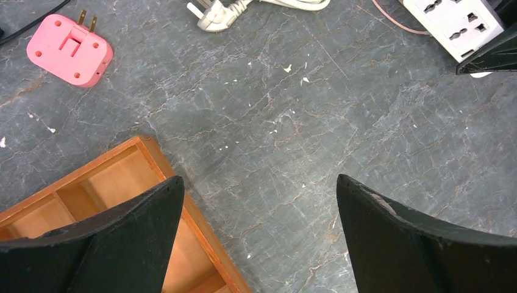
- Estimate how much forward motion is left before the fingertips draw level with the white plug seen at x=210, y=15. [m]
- 0.199 m.
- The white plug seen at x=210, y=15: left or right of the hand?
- Left.
